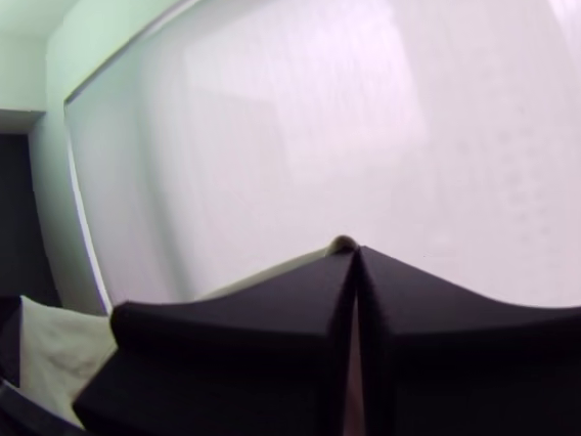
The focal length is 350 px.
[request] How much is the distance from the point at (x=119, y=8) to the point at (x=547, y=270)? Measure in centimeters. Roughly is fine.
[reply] 148 centimeters
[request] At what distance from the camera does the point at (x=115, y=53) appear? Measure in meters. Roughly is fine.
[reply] 1.01 meters
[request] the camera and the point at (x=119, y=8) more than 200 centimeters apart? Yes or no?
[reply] no
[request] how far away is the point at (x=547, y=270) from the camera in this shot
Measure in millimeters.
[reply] 577 millimeters
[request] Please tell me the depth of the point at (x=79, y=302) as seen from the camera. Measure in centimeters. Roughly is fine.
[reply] 144 centimeters
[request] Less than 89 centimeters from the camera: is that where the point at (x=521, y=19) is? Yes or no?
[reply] yes
